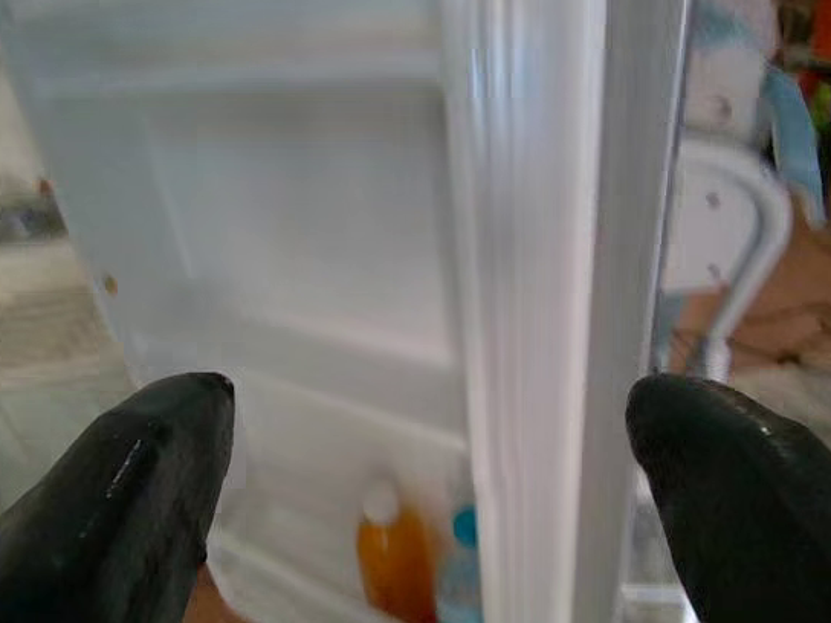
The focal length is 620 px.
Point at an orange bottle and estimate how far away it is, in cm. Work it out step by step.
Pixel: (394, 542)
Endpoints: (360, 560), (430, 556)
Span in pixels = √((430 - 360)² + (560 - 556)²) = 70 px
True span ≈ 5.6 cm
Depth = focal length × true span / span in pixels = 620 × 5.6 / 70 = 49.6 cm
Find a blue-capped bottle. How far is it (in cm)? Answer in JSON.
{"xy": [459, 581], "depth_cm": 42.1}
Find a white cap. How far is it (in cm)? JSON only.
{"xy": [381, 504], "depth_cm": 47.0}
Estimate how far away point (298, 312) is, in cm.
40.8
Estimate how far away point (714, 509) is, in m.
0.08
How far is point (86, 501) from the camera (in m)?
0.06
